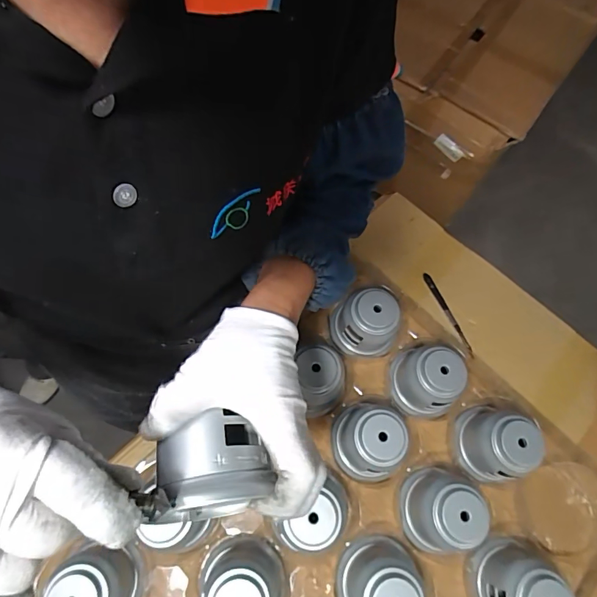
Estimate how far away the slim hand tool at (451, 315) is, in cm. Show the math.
Edges: (423, 273), (474, 355)
Physical size across the view ≈ 13.8 cm
Size in pixels = √((474 - 423)² + (355 - 273)²) = 97 px
Focal length ≈ 420 px
Distance = focal length · physical size / size in pixels = 420 · 13.8 / 97 = 59.8 cm
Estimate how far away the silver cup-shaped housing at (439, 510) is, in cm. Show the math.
Edges: (399, 510), (489, 510)
Physical size across the view ≈ 10.0 cm
Size in pixels = 489 - 399 = 90 px
Distance = focal length · physical size / size in pixels = 420 · 10.0 / 90 = 46.7 cm
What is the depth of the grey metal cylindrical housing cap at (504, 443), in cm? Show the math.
Edges: (453, 443), (544, 443)
Physical size across the view ≈ 10.8 cm
Size in pixels = 544 - 453 = 91 px
Distance = focal length · physical size / size in pixels = 420 · 10.8 / 91 = 49.8 cm
